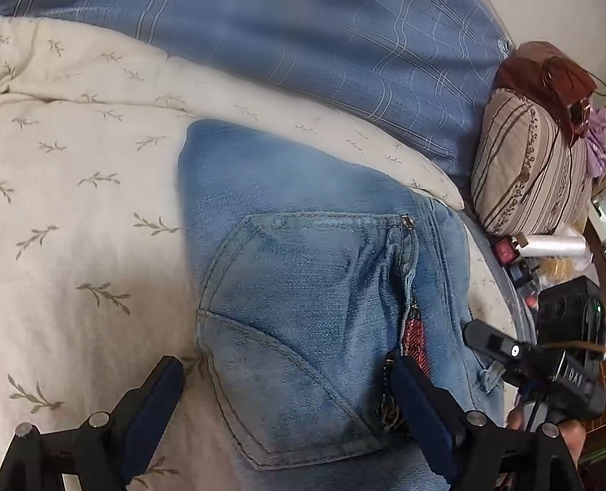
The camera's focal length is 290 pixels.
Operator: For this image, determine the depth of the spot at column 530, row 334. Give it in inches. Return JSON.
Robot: {"answer_in": 20.9}
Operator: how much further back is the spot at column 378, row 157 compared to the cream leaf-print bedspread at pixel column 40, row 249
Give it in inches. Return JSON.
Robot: {"answer_in": 10.3}
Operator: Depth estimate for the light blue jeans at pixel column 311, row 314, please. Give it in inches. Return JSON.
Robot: {"answer_in": 4.3}
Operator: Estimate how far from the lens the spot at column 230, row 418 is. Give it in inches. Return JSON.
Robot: {"answer_in": 3.6}
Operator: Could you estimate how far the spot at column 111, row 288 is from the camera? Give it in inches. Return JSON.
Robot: {"answer_in": 4.4}
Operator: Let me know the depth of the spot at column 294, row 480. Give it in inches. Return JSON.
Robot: {"answer_in": 3.1}
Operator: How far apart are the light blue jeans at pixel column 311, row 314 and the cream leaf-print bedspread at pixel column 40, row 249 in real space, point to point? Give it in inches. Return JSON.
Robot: {"answer_in": 5.3}
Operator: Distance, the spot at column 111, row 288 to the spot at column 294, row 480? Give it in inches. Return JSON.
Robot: {"answer_in": 4.4}
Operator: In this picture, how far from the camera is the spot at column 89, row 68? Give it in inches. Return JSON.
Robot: {"answer_in": 7.0}
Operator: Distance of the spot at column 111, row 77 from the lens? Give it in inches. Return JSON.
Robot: {"answer_in": 7.4}
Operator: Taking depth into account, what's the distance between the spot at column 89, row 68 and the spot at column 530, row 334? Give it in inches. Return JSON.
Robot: {"answer_in": 36.1}
